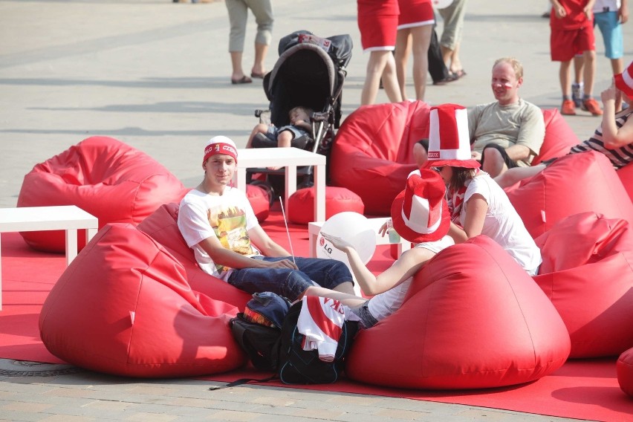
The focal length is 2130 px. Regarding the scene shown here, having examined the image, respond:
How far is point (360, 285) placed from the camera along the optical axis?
8.91m

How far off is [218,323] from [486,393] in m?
1.36

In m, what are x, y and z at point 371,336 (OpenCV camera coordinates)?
(0.24, 0.53, 9.08)

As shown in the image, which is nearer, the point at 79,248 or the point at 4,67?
the point at 79,248

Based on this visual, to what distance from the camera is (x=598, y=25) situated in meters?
23.9

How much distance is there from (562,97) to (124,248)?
15.9 metres

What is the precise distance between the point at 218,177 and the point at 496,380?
2.77 meters

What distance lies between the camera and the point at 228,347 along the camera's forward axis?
9297mm

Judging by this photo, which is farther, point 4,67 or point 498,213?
point 4,67

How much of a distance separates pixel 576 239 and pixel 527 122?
4.75 m

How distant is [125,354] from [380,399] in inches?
45.4

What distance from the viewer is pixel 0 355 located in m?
9.73

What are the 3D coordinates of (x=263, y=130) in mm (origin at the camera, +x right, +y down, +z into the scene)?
(-425, -645, 17078)

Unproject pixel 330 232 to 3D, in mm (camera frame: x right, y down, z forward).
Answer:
(82, 123, 12016)

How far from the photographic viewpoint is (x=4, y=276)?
12.9 meters

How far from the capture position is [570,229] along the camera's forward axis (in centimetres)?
1084

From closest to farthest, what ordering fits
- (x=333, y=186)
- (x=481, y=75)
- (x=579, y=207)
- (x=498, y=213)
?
(x=498, y=213)
(x=579, y=207)
(x=333, y=186)
(x=481, y=75)

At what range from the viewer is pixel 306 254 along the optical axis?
45.9 feet

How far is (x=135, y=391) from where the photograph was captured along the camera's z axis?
28.8 feet

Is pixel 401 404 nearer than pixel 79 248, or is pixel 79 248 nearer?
pixel 401 404

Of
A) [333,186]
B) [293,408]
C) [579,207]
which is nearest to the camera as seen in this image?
[293,408]

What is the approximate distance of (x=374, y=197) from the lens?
1627 centimetres

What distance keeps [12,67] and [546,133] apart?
13.7 m
